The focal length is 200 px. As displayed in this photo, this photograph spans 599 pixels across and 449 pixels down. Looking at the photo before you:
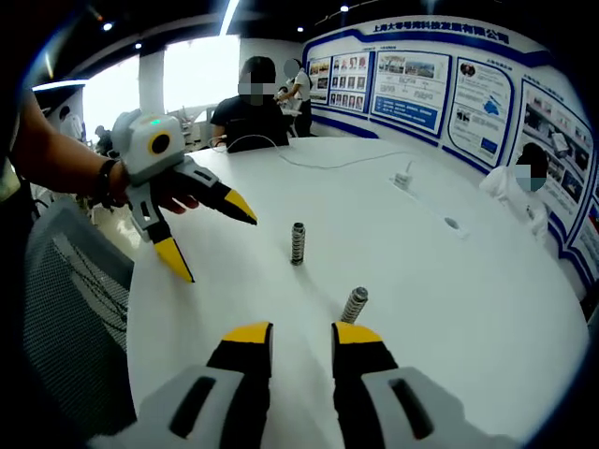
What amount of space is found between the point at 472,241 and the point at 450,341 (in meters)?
0.27

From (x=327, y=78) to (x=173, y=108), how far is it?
323.5 cm

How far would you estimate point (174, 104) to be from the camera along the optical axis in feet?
9.36

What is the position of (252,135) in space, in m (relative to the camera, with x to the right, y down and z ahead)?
(-0.170, -0.321, 0.592)

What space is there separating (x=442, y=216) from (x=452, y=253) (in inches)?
5.28

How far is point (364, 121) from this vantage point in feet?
8.61

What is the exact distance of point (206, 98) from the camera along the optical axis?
10.244 ft

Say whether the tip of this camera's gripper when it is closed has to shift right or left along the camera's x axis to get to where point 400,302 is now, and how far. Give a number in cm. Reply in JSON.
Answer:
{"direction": "right", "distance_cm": 11.3}

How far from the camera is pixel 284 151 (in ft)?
2.08

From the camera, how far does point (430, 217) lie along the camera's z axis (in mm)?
363

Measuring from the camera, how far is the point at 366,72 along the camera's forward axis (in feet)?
7.07

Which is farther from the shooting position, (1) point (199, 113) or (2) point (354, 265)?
(1) point (199, 113)

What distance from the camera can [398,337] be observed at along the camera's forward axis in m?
0.17

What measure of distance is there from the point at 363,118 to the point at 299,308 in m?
3.19

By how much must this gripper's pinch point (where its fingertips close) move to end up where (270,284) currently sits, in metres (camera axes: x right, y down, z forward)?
(-0.041, 0.001, 0.095)

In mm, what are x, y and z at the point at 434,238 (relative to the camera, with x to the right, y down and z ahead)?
(244, 15, 306)

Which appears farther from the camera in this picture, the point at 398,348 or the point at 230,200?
the point at 230,200

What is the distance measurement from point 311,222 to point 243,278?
0.479ft

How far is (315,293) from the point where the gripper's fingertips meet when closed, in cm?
9.0

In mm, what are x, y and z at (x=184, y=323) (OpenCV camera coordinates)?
(-126, 99, 166)

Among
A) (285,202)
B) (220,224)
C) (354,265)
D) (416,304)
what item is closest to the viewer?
(416,304)

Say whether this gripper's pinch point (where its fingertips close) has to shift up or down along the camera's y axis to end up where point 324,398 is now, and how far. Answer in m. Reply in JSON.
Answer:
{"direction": "down", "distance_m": 0.083}

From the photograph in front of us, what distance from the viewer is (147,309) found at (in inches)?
6.59

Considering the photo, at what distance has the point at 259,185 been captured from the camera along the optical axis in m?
0.41

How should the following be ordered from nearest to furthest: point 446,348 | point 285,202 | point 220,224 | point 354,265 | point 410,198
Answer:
point 446,348 → point 354,265 → point 220,224 → point 285,202 → point 410,198

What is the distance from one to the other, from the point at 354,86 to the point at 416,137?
1444 mm
